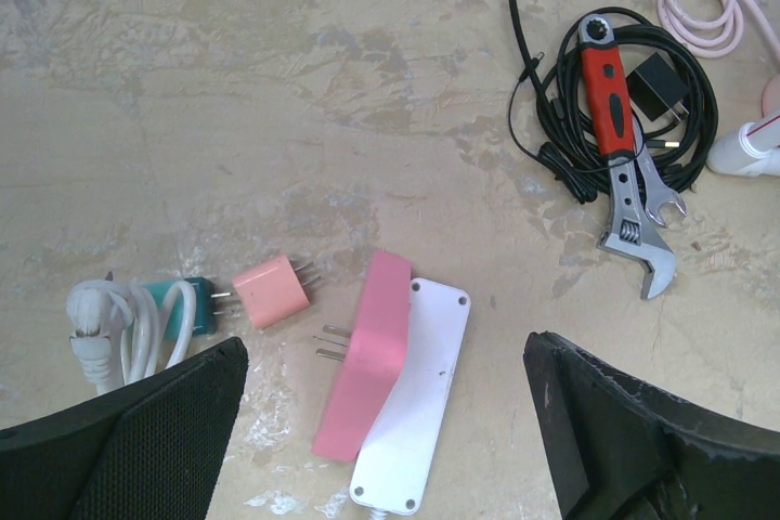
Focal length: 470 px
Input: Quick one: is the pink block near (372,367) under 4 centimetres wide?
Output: yes
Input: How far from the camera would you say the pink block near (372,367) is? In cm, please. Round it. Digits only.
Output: 24
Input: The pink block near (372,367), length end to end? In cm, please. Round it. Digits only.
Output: 15
